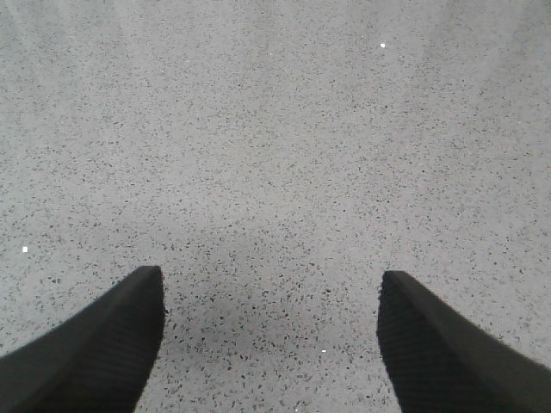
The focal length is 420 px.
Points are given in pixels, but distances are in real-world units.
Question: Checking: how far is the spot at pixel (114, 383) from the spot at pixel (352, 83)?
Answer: I'd say 42.7 centimeters.

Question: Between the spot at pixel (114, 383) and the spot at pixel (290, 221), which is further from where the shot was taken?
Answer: The spot at pixel (290, 221) sits farther back.

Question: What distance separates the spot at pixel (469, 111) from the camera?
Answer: Somewhere near 44.1 centimeters.

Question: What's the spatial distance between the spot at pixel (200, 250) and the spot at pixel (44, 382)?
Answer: approx 26.9 centimeters

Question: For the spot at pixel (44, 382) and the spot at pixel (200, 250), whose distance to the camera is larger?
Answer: That would be the spot at pixel (200, 250).

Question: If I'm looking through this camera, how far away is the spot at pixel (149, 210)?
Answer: About 35.0 centimeters.

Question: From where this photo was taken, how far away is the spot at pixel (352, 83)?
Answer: The camera is 45.8 centimeters from the spot at pixel (352, 83).

